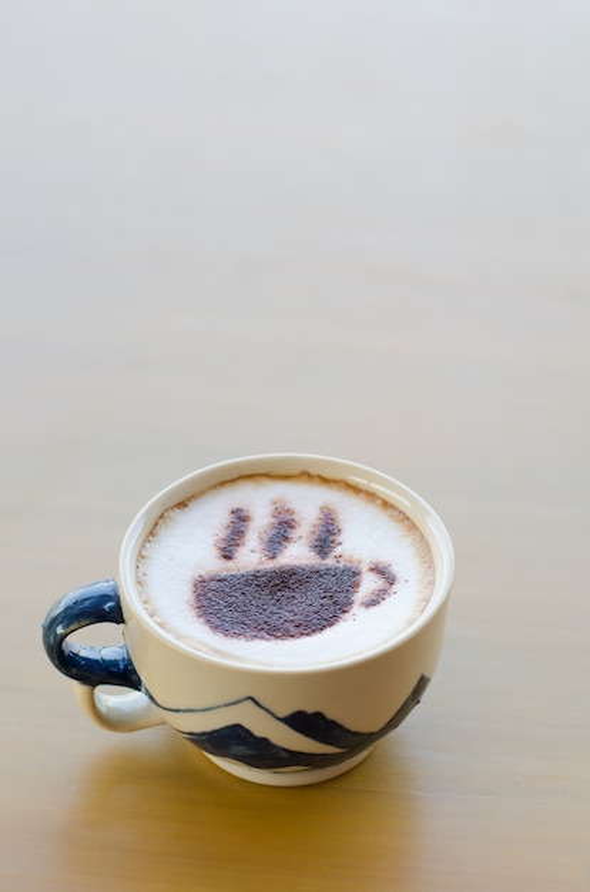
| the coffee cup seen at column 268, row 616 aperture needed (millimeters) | 99 |
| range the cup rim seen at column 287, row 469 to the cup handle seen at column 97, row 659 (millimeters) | 92 |
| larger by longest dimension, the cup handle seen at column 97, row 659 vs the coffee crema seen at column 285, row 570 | coffee crema |
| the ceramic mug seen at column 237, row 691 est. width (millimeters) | 93 |
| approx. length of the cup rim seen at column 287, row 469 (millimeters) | 104 |
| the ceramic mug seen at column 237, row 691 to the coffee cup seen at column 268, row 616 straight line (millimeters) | 38 |
